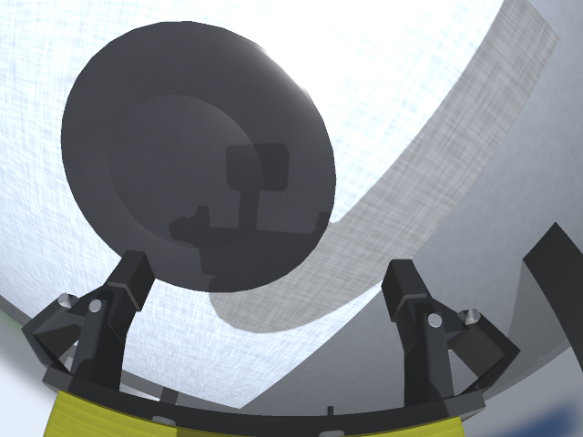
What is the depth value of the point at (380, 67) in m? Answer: 0.163 m
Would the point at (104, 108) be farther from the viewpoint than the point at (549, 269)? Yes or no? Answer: No
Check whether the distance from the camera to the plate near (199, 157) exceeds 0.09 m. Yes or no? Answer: Yes
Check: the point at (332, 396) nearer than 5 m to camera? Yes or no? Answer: Yes
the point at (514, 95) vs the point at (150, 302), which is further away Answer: The point at (150, 302)
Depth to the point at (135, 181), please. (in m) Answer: 0.224 m
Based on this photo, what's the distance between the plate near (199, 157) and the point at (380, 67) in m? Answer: 0.152 m
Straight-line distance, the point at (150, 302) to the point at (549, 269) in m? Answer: 1.645 m
